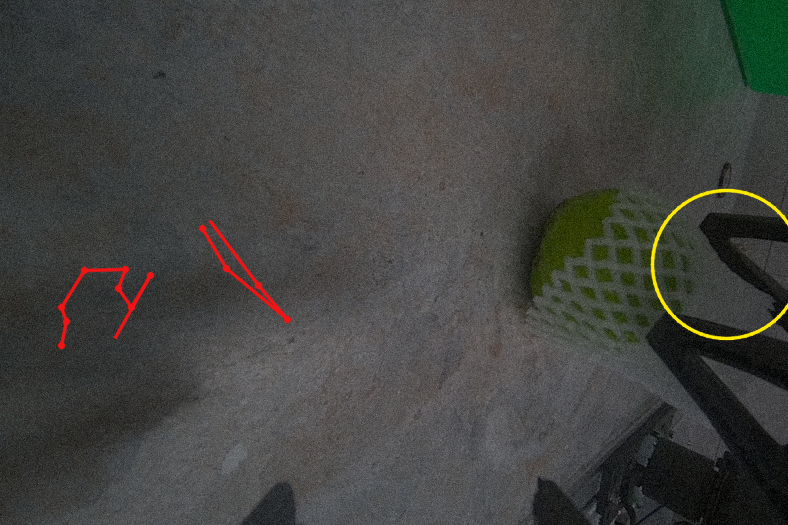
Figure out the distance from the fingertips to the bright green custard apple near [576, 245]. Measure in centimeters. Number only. 13.5
